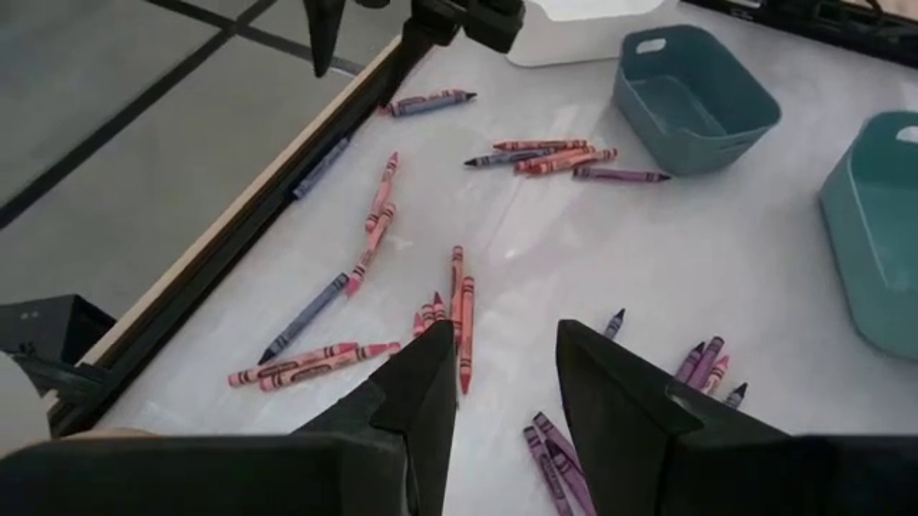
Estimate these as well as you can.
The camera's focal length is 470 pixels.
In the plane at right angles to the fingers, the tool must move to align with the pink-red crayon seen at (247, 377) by 163 millimetres to the left and 132 millimetres down.
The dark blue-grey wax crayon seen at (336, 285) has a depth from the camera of 366 millimetres.
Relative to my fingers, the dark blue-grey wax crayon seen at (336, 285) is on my left.
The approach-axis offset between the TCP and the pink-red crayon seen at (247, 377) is 182 millimetres.
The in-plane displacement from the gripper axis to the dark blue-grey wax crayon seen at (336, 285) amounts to 111 millimetres to the left and 87 millimetres down.
